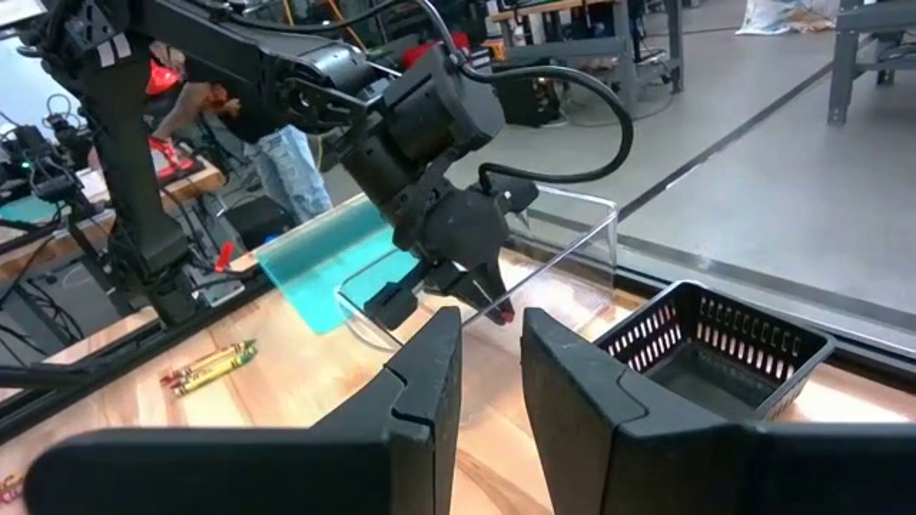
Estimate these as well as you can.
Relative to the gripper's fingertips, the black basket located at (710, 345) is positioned 0.192 metres right, 0.140 metres down and 0.225 metres forward.
